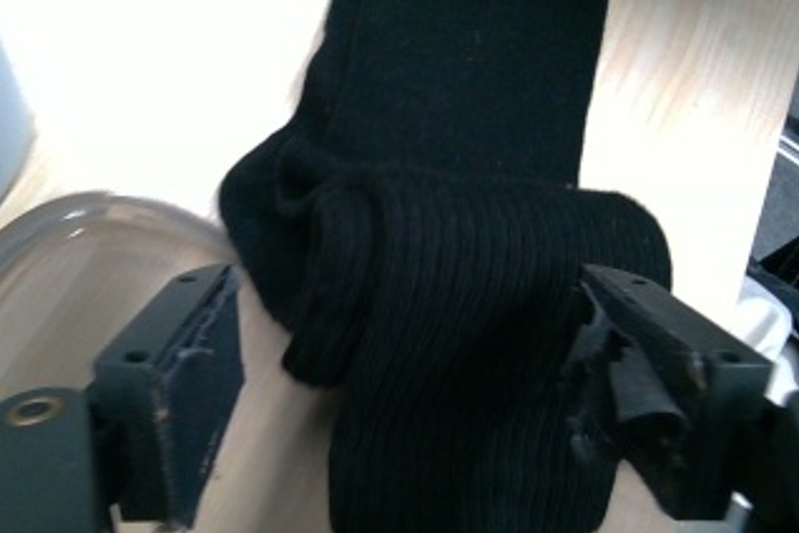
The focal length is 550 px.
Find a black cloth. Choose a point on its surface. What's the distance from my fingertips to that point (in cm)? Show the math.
Where the fingertips would meet: pixel (418, 337), depth ≈ 11.4 cm
Black cloth: pixel (413, 222), depth ≈ 11.1 cm
Forward = object depth - fingertip depth = 11.1 - 11.4 = -0.3 cm
Right of the fingertips ≈ -0.1 cm
Down from the fingertips ≈ -2.4 cm
Straight-line distance = sqrt(forward^2 + right^2 + down^2) = sqrt((-0.3)^2 + (-0.1)^2 + (-2.4)^2) = 2.4 cm
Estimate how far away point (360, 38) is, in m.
0.170
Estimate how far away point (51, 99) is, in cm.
14.7
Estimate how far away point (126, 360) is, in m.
0.072
